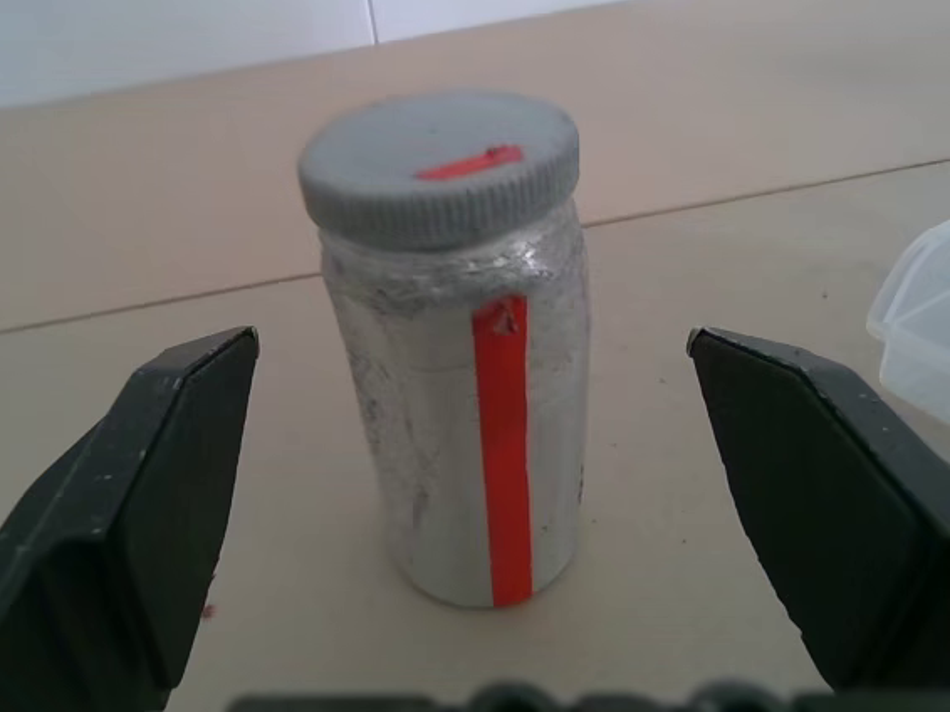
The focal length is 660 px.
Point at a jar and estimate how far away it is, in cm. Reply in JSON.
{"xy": [447, 459], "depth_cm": 13.6}
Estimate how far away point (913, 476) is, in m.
0.062
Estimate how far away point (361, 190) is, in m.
0.109
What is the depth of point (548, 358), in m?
0.127
